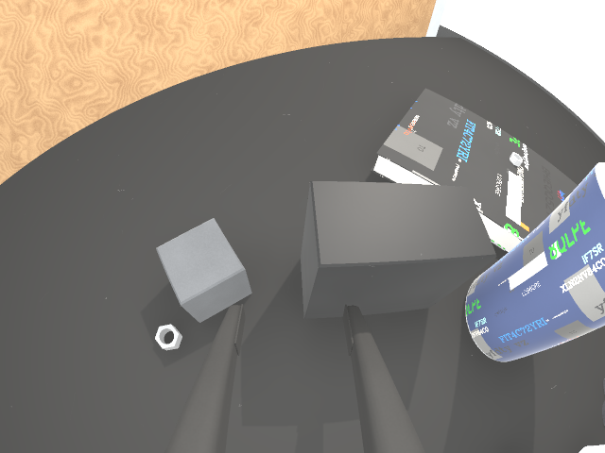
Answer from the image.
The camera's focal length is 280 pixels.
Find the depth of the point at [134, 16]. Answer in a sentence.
I'd estimate 259 mm.

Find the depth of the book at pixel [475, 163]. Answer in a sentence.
I'd estimate 209 mm.

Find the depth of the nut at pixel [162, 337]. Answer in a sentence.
I'd estimate 133 mm.

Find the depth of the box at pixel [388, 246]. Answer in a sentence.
I'd estimate 97 mm.

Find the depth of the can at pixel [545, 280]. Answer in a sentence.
I'd estimate 89 mm.

